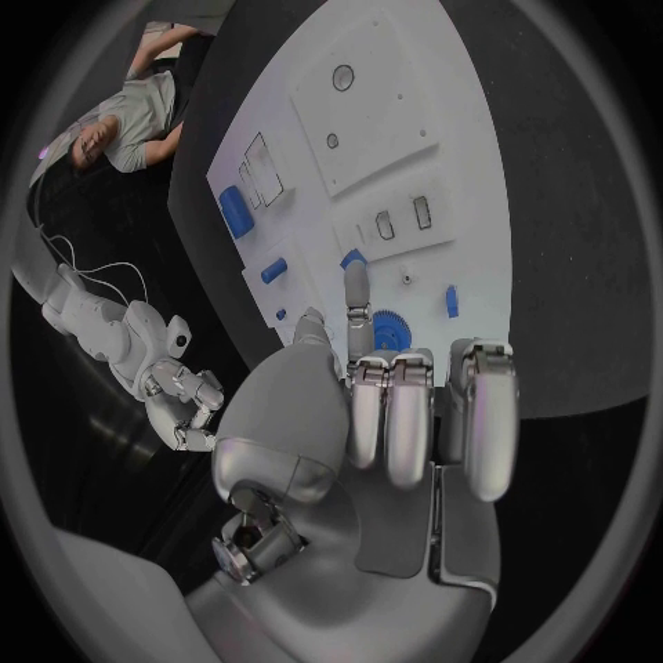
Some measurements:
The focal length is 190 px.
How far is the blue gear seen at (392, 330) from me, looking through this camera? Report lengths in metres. approx. 0.215m
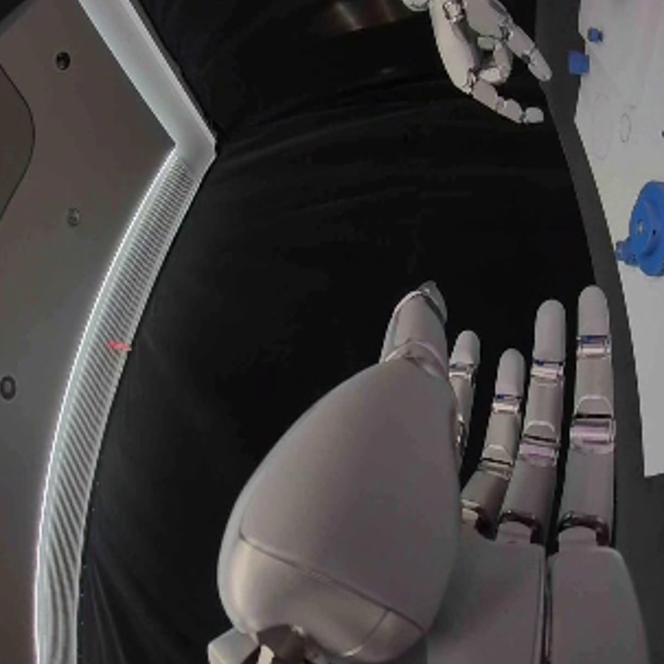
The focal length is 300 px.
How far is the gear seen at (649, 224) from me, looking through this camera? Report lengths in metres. approx. 0.130m
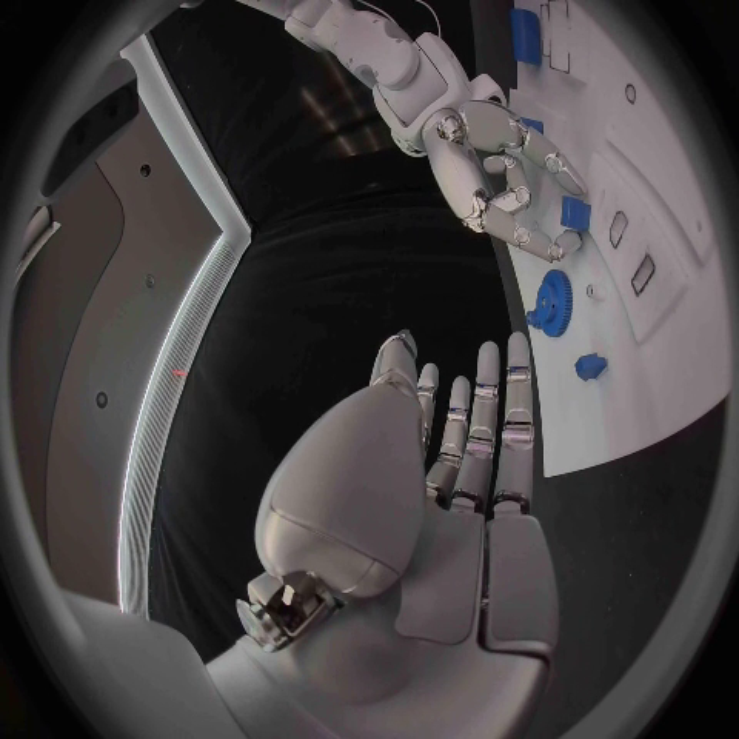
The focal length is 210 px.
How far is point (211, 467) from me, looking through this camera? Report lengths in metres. approx. 0.740m
